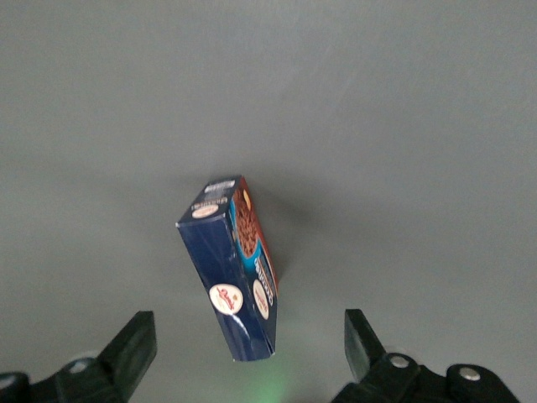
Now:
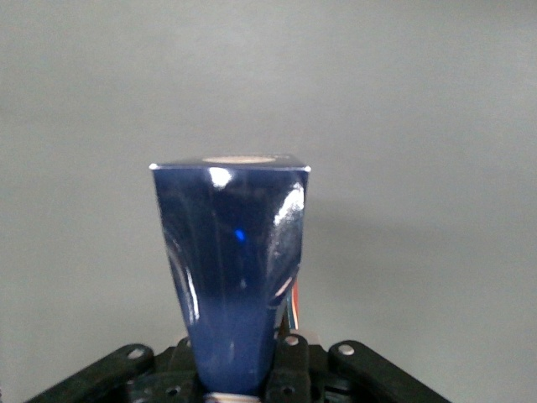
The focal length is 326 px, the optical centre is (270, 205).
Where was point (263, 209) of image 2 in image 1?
moved
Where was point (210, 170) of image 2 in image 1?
moved
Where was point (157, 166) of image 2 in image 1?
moved
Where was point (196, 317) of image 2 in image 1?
moved
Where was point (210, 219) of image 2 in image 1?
moved
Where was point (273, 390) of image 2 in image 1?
on the gripper
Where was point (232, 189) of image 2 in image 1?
moved
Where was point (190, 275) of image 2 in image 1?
moved
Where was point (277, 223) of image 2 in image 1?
moved
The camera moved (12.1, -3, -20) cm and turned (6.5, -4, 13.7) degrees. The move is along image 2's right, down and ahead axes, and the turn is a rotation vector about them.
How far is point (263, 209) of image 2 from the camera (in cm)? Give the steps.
In image 1: it moved, so can't triangulate
Depth ≈ 7.8 cm
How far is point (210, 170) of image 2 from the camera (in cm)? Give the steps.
In image 1: it moved, so can't triangulate
Depth ≈ 7.4 cm
